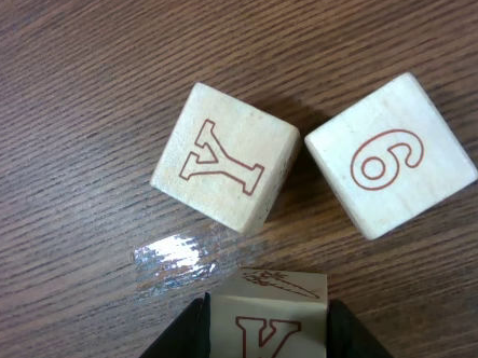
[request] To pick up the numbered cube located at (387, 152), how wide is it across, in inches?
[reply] 1.2 in
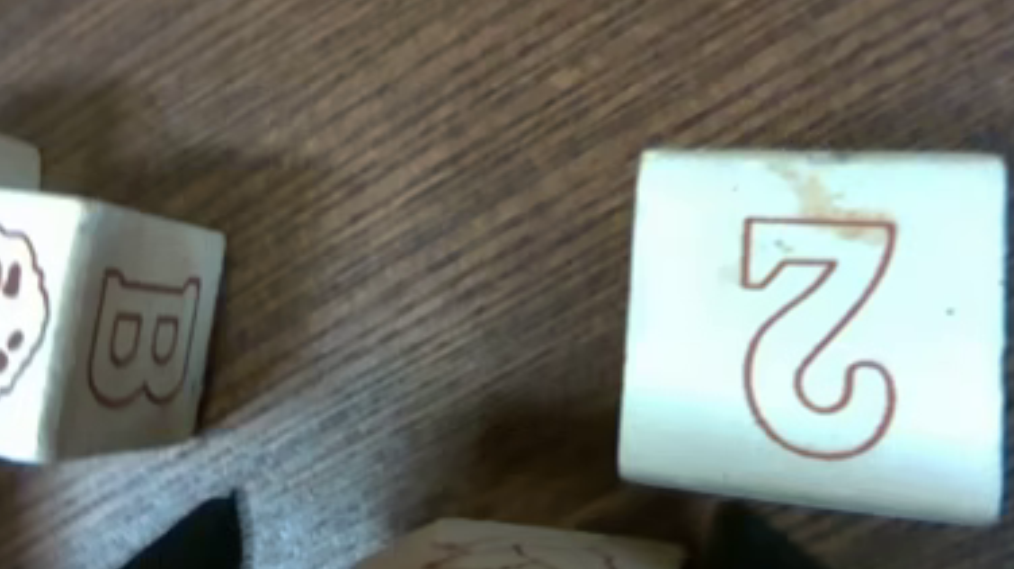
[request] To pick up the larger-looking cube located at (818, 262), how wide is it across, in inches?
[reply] 1.2 in
